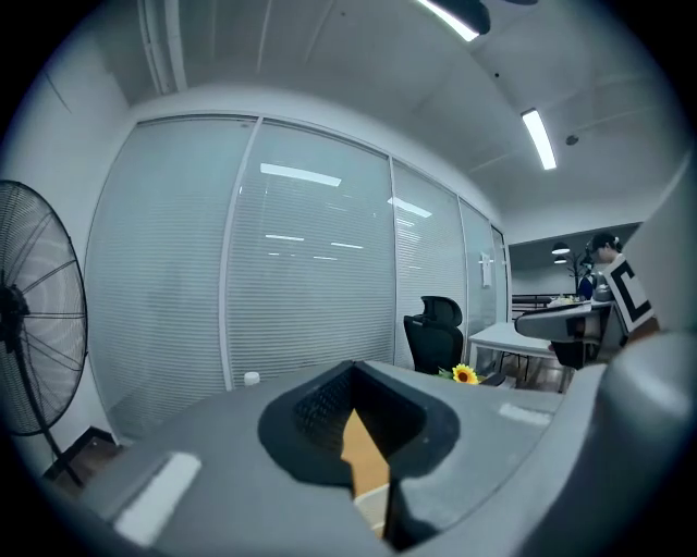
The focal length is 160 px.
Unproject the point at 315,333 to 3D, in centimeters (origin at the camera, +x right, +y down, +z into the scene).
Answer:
(-18.8, 29.8, 88.8)

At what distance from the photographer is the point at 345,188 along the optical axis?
1.031m

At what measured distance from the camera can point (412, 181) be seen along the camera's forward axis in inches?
52.11

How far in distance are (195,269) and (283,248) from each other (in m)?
0.478

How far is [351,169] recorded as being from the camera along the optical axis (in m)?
1.060

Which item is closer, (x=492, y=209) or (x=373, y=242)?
(x=373, y=242)

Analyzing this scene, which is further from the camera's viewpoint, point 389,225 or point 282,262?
point 389,225

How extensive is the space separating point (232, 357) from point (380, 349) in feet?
2.927

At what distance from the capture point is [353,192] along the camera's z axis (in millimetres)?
1051

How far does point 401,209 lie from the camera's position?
1.218 meters

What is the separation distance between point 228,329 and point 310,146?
1.260 m

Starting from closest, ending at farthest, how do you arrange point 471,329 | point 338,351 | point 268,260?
point 268,260
point 338,351
point 471,329

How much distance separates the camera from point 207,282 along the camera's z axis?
0.675 metres

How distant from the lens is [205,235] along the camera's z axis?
67.6 centimetres

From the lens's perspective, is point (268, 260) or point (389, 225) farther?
point (389, 225)

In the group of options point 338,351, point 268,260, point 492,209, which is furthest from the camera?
point 492,209

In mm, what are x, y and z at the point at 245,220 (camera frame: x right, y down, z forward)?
(-555, -325, 771)

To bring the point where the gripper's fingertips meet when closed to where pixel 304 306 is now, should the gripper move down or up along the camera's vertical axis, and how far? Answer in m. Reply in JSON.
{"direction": "down", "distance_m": 0.088}

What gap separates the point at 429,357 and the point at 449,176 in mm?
2052

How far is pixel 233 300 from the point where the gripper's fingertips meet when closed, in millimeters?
857

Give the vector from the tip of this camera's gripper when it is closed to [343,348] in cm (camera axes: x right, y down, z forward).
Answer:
(-4.0, 35.9, 83.9)

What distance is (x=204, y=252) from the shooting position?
673mm

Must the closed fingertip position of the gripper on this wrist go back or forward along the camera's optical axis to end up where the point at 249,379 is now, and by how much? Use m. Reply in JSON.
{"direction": "forward", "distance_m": 0.233}

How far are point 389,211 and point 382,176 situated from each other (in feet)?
1.032

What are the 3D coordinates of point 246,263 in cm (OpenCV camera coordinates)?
(-52.7, -8.7, 76.8)

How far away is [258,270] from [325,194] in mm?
615

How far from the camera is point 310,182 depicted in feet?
3.058
